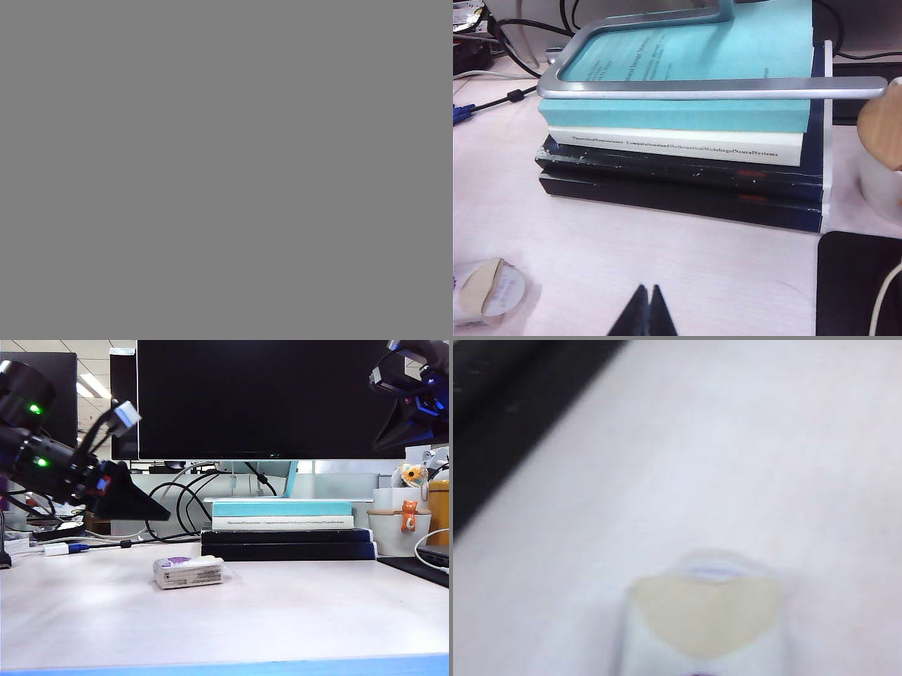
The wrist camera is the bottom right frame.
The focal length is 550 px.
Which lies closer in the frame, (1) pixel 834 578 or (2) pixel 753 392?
(1) pixel 834 578

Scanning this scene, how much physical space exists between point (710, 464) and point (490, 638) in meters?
0.12

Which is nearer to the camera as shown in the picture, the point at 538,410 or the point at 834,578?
the point at 834,578

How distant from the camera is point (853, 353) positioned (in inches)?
12.49

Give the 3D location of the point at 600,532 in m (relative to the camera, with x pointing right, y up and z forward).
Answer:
(-0.033, -0.010, 0.236)

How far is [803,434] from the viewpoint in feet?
0.90

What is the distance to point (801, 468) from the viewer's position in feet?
0.85

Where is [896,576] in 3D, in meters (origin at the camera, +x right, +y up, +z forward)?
(0.086, -0.027, 0.222)

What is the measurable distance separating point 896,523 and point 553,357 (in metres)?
0.18

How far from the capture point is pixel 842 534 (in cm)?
23.5

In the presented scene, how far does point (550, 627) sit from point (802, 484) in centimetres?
12.6

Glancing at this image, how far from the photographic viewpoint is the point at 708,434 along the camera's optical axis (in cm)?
27.5

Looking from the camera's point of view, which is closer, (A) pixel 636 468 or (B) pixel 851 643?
(B) pixel 851 643

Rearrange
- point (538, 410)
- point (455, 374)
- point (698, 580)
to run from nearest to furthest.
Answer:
point (698, 580) → point (455, 374) → point (538, 410)

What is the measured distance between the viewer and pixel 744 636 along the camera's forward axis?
0.18 m

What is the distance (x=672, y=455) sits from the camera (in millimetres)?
266

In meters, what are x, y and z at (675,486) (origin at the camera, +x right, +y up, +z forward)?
(-0.001, 0.010, 0.253)

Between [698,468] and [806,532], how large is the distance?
59mm

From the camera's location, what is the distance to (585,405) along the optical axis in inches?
11.44

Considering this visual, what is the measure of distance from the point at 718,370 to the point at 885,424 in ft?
0.31

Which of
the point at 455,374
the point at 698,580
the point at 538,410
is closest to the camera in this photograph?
the point at 698,580

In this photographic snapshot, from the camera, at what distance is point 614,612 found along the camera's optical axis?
0.21m

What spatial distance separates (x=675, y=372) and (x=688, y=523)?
108 mm
